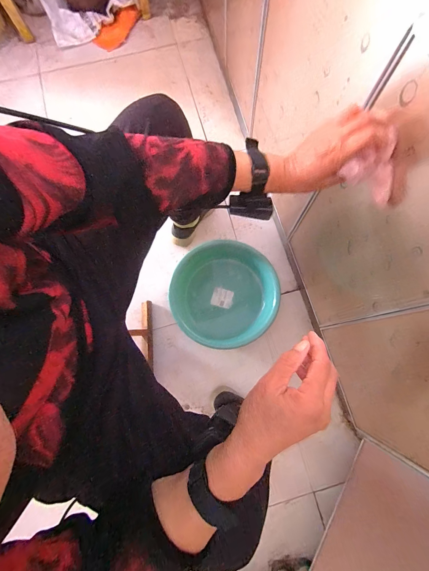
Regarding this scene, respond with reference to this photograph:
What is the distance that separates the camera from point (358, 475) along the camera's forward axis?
1.03 m

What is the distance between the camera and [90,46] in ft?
4.08

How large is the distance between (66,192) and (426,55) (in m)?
0.41

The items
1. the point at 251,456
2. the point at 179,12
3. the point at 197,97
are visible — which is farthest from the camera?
the point at 179,12

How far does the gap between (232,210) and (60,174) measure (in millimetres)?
246

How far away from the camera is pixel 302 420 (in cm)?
22.0

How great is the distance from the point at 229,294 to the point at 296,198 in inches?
14.80

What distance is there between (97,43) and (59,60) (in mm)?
190

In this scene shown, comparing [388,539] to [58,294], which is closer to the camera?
[58,294]

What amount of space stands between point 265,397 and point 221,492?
0.10 meters

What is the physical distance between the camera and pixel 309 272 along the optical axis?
0.78 meters

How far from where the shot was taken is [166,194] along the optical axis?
0.35m

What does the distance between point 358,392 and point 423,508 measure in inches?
18.32

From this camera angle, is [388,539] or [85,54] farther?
[85,54]

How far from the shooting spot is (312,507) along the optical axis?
724mm

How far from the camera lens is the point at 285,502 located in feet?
2.48

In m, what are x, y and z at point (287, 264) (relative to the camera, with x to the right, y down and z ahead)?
(0.269, -0.073, 0.927)

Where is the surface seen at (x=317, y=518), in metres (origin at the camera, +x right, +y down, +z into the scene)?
(0.304, 0.686, 0.710)

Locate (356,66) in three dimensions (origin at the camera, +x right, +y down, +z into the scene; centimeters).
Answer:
(20.7, -31.6, 37.2)

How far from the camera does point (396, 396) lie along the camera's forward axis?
674 mm

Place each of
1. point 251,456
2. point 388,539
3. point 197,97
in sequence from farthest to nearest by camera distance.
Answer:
point 197,97 > point 388,539 > point 251,456

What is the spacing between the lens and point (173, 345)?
883mm

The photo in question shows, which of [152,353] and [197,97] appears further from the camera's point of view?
[197,97]
